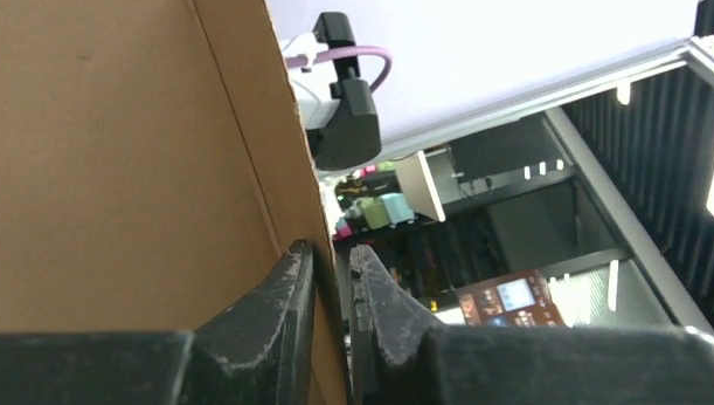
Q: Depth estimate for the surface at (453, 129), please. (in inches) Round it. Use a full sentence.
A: The camera sees the surface at (453, 129) at a depth of 39 inches.
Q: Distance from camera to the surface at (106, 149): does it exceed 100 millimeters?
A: Yep
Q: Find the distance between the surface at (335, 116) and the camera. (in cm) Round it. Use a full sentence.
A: From the viewpoint of this photo, the surface at (335, 116) is 39 centimeters away.
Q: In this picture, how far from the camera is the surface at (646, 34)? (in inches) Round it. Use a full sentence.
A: Relative to the camera, the surface at (646, 34) sits at a depth of 36 inches.
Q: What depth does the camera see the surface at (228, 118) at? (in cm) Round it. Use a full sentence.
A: The camera is separated from the surface at (228, 118) by 20 centimeters.
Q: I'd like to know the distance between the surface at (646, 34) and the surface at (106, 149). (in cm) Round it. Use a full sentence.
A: Taking depth into account, the surface at (646, 34) and the surface at (106, 149) are 99 centimeters apart.
